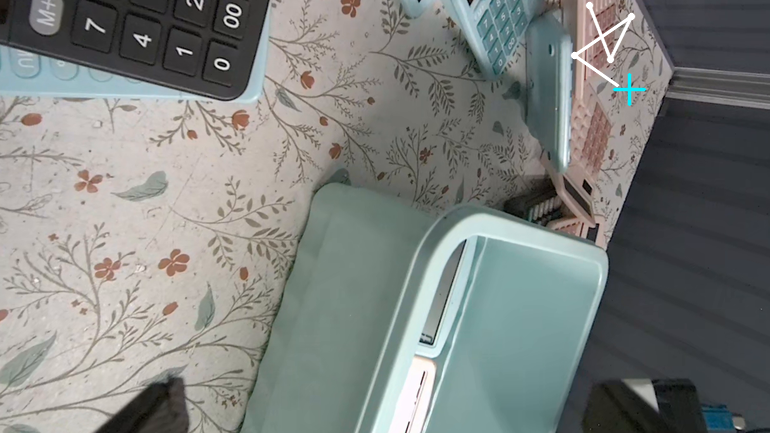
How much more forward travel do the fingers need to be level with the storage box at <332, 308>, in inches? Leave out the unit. 5.0
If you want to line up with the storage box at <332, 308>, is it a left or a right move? left
